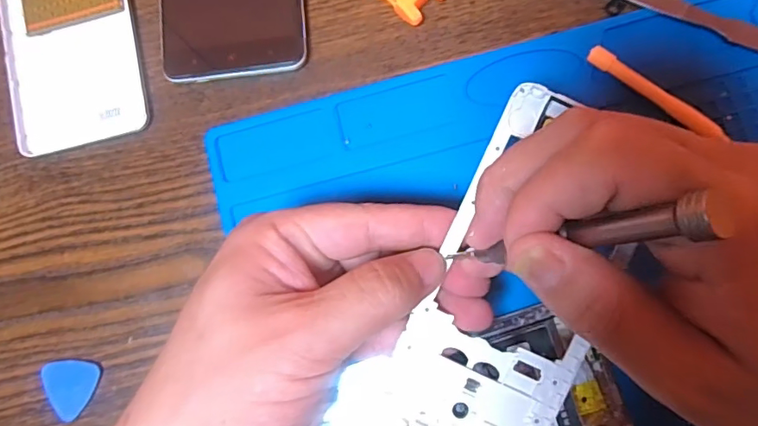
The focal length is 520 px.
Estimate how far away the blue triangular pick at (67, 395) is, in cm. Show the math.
Edges: (70, 359), (70, 423)
Actual size ≈ 3.2 cm
Size in pixels = 423 - 359 = 64 px
Depth = focal length · actual size / size in pixels = 520 · 3.2 / 64 = 26.0 cm
